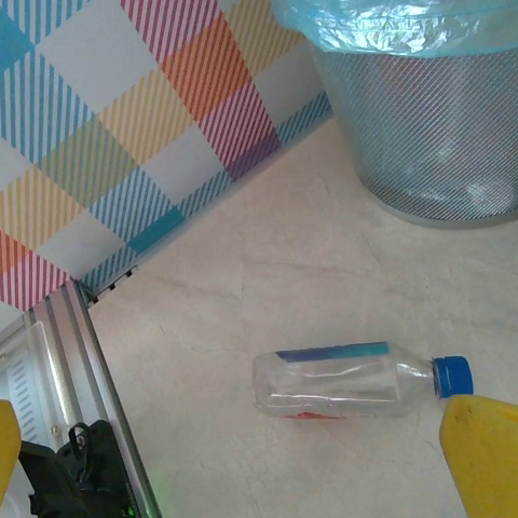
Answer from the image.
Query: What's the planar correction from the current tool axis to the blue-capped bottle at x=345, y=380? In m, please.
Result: Right by 0.096 m / down by 0.160 m
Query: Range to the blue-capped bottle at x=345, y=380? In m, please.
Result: 0.334 m
